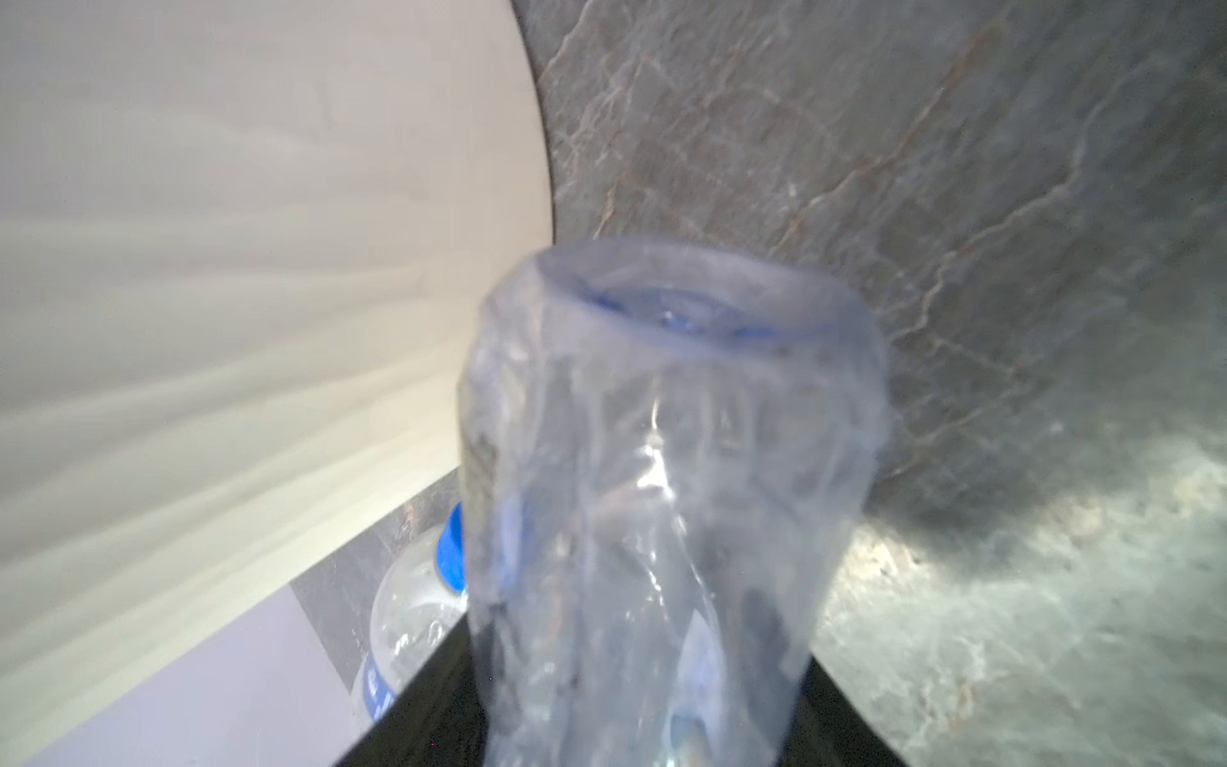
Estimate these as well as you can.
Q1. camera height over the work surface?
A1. 3.9 inches

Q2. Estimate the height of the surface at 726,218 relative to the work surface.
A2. 0.0 inches

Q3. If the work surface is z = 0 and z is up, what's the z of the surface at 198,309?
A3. 3.3 inches

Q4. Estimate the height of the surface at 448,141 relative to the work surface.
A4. 1.4 inches

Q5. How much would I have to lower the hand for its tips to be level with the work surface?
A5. 1.7 inches

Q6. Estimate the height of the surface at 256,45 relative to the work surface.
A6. 2.6 inches

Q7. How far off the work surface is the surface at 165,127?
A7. 3.2 inches

